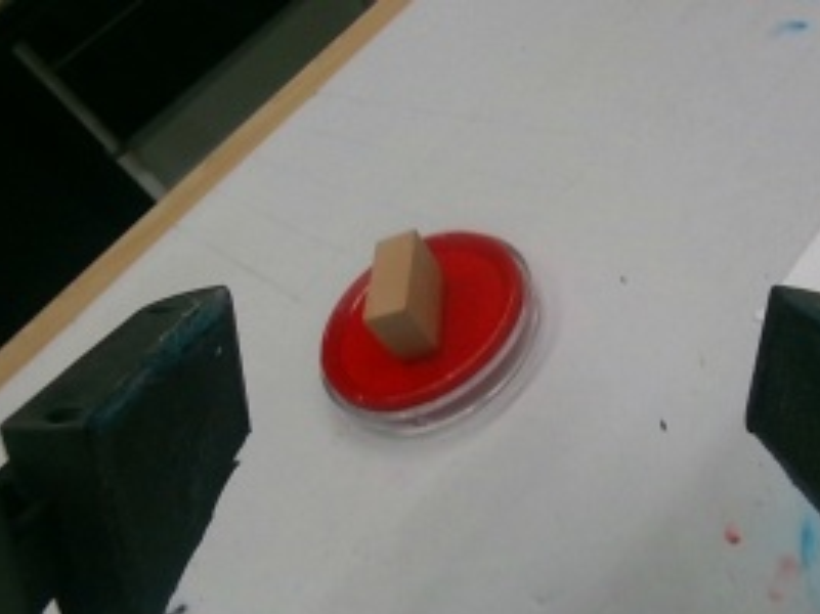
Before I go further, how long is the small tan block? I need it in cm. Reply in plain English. The longest side of the small tan block is approximately 4.1 centimeters.
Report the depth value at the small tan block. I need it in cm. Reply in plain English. In this image, the depth of the small tan block is roughly 20.0 centimeters.
